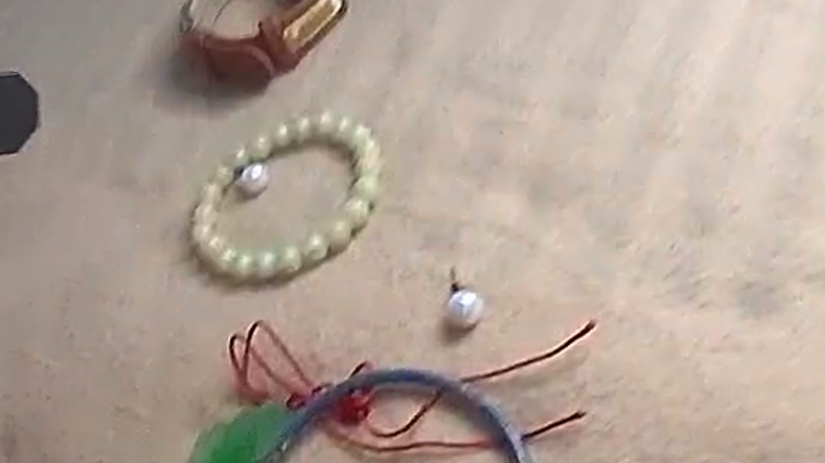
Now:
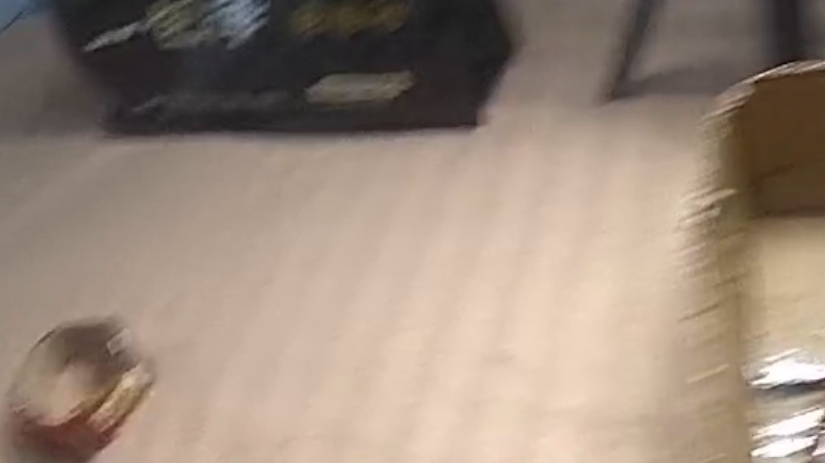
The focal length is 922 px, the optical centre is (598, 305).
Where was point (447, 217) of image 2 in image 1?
out of view
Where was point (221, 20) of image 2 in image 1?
out of view
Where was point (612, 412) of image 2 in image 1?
out of view
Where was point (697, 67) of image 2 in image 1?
out of view
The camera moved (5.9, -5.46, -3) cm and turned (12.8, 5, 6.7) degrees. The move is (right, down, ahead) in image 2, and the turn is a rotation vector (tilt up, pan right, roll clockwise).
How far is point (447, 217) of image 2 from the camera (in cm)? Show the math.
Same point in image 1: out of view, so can't triangulate
Depth by eye ≈ 37.6 cm
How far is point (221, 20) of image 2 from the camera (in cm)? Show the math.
Same point in image 1: out of view, so can't triangulate
Depth by eye ≈ 41.0 cm
